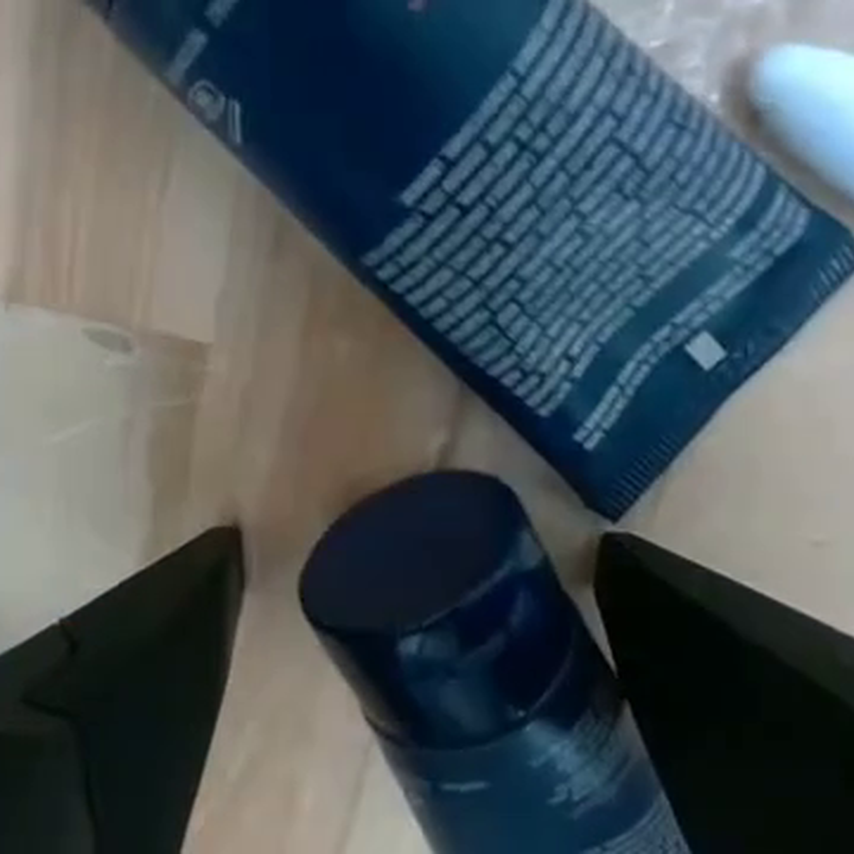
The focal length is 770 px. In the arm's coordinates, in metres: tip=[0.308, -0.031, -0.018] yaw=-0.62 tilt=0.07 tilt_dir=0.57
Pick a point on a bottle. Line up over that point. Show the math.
Bottle: at (437, 606)
Spot straight below the gripper: (420, 561)
Error right in the image ≈ -0.002 m
Error up in the image ≈ 0.007 m, ignoring height (the point only appears below the landing spot because of the viewpoint)
Image right, in the arm's axes = (cos(yaw), sin(yaw)) = (cos(-0.62), sin(-0.62)) = (0.814, -0.581)
Image up, in the arm's axes = (-sin(yaw), cos(yaw)) = (0.581, 0.814)
Move = error right * image right + error up * image up = -0.002 * (0.814, -0.581) + 0.007 * (0.581, 0.814) = (0.002, 0.007) m
New position = tip + move = (0.308, -0.031) + (0.002, 0.007) = (0.310, -0.024) m
Length of the move = sqrt(0.002^2 + 0.007^2) = 0.007 m
Already lined up (within 0.02 m)? 0.007 < 0.02, so yes
